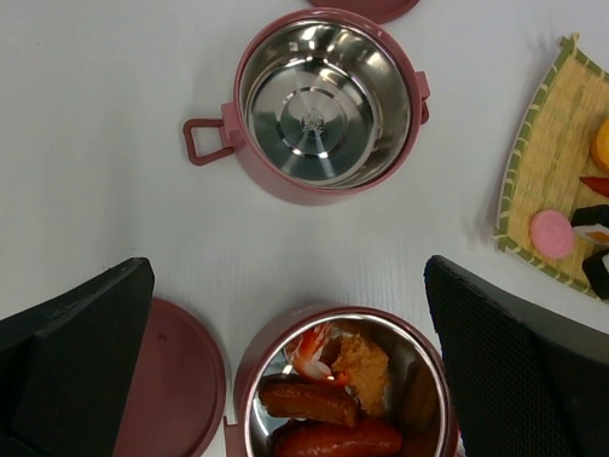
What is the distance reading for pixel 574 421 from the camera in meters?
0.074

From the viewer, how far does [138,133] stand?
0.378 m

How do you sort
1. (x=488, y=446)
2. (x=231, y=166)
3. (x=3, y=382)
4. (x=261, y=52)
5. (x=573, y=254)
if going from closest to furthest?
1. (x=3, y=382)
2. (x=488, y=446)
3. (x=261, y=52)
4. (x=231, y=166)
5. (x=573, y=254)

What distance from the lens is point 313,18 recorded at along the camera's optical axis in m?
0.354

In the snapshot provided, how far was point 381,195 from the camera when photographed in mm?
418

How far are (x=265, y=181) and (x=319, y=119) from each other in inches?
3.05

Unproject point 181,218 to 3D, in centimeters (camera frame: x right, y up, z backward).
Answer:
(-10.0, 0.8, -38.0)

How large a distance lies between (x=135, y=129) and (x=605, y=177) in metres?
0.439

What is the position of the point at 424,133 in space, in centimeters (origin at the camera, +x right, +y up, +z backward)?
(10.9, 8.7, -43.2)

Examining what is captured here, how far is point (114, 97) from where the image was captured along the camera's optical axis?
376 mm

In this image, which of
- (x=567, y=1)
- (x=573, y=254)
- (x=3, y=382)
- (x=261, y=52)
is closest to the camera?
(x=3, y=382)

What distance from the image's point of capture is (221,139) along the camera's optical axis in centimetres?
38.9

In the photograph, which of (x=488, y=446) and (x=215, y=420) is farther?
(x=215, y=420)

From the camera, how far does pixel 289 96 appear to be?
397mm

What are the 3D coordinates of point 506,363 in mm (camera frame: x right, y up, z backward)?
(40, -27, -96)

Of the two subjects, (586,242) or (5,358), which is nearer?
(5,358)

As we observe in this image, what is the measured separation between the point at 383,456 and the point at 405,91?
0.903 feet

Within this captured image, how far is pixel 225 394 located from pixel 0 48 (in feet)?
1.085

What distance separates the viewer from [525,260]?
1.392 ft

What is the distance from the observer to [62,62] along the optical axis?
1.213 ft

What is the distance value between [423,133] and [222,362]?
0.265 metres

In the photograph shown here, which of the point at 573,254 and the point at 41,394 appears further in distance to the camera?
the point at 573,254

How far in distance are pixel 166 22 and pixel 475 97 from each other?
290 millimetres
